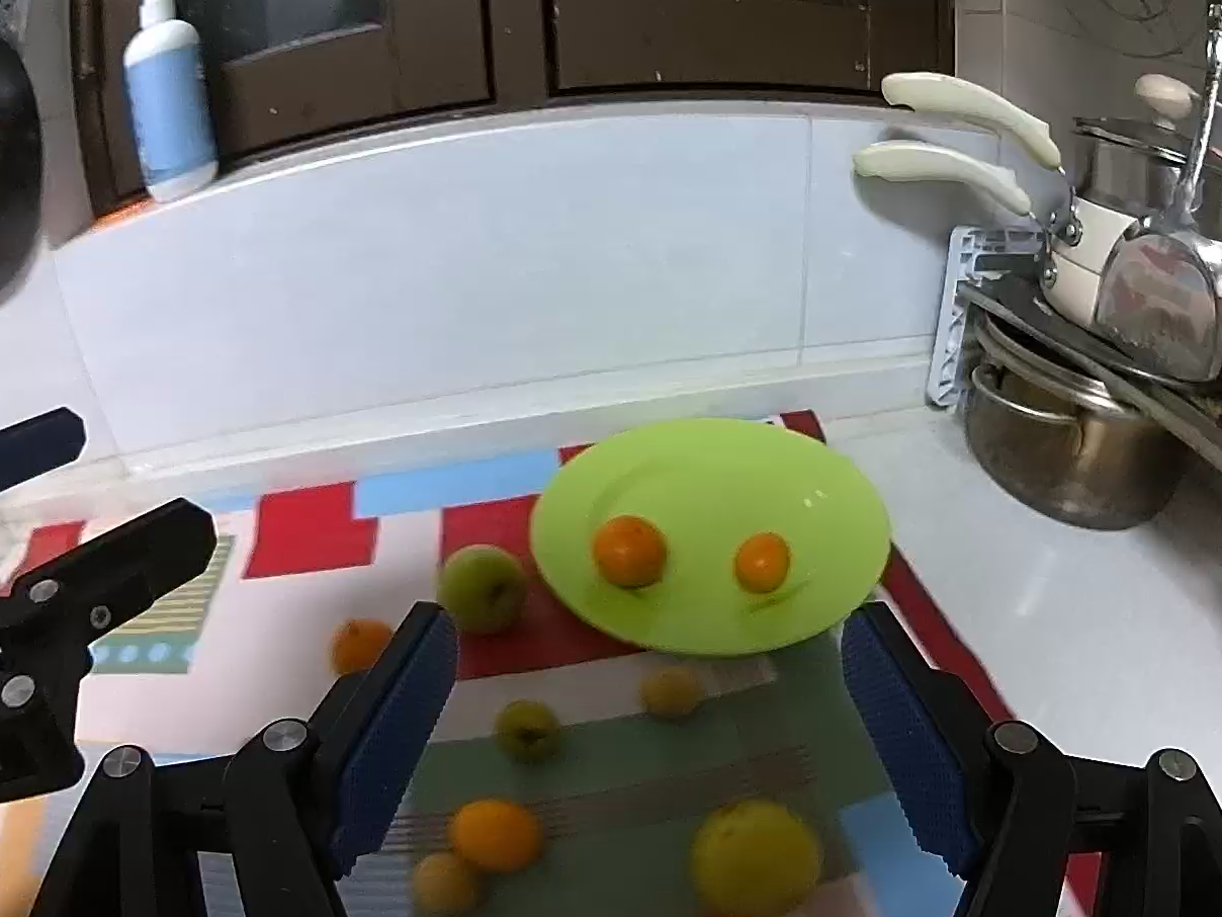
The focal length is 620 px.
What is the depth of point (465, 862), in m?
0.201
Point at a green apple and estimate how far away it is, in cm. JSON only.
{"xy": [484, 586], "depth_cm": 30.9}
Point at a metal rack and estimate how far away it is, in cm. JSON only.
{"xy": [1146, 389], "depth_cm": 28.4}
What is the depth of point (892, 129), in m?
0.405
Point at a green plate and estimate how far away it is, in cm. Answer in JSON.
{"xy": [711, 471], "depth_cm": 43.7}
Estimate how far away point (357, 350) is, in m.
0.409
